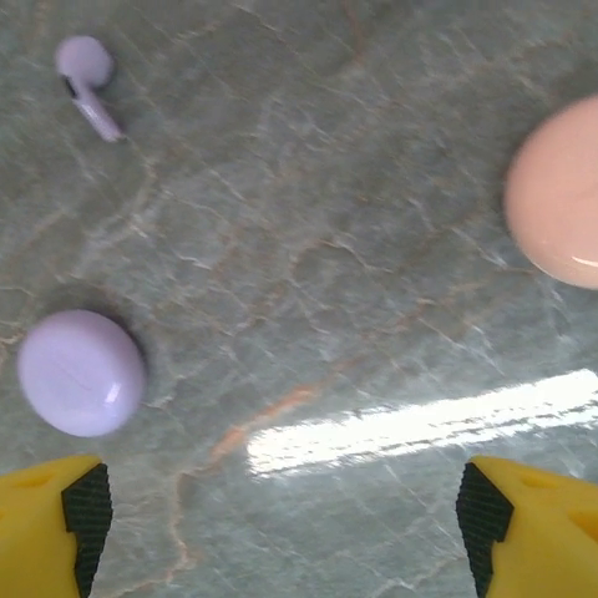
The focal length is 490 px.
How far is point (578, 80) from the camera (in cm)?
13.0
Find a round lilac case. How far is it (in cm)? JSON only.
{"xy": [81, 370], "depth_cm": 17.4}
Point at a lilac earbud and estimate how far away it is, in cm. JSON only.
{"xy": [84, 62], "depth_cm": 15.4}
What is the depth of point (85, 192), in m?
0.178
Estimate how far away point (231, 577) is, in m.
0.206
